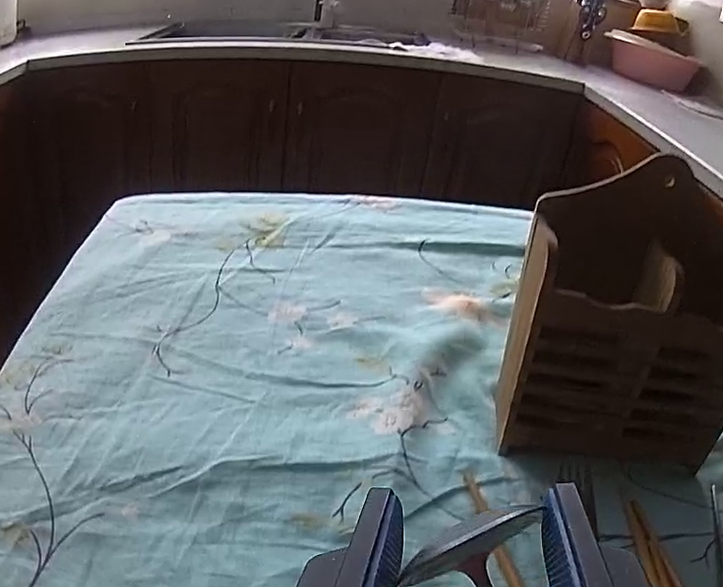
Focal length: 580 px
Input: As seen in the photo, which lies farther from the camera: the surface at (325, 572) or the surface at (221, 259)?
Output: surface at (221, 259)
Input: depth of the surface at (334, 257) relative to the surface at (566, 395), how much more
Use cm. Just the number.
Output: 22.7
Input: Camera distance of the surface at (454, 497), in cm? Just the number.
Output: 33.5
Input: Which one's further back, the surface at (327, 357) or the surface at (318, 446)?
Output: surface at (327, 357)
